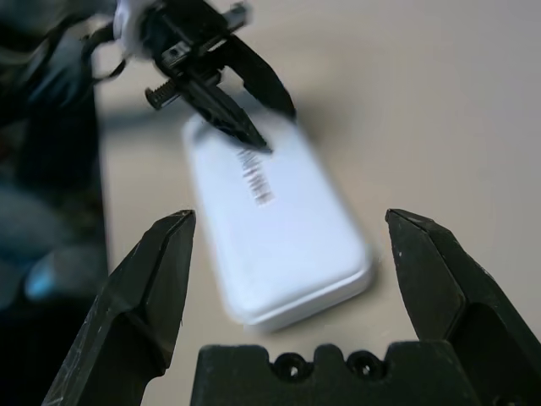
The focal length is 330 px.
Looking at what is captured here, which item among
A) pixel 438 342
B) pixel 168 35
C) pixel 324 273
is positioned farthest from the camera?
pixel 168 35

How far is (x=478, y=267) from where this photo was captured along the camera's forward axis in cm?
8.2

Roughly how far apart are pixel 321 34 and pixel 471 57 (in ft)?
0.503

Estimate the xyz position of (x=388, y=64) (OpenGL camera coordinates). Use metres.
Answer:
(0.111, 0.125, -0.299)

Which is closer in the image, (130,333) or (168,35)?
(130,333)

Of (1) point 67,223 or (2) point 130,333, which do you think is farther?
(1) point 67,223

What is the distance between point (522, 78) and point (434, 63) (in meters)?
0.066

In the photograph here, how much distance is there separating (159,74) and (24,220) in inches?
17.28

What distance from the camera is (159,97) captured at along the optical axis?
0.864ft

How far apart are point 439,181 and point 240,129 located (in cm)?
14.3

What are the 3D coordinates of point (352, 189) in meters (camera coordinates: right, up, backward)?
(0.061, 0.009, -0.232)

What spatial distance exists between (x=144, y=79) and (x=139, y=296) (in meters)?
0.399

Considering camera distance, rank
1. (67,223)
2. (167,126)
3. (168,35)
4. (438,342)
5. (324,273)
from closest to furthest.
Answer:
1. (438,342)
2. (324,273)
3. (168,35)
4. (167,126)
5. (67,223)

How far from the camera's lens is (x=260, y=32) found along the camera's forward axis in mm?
400

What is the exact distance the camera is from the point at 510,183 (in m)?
0.203

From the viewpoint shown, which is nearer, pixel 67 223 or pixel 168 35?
pixel 168 35

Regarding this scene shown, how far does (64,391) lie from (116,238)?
0.757 feet

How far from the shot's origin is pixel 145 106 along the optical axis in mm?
378

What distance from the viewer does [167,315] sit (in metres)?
0.092

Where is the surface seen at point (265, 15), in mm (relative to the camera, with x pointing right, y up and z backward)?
(-1, 238, -421)

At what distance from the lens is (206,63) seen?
0.820ft

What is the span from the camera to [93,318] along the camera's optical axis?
7.3 centimetres

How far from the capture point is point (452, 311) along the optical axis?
7.8 cm
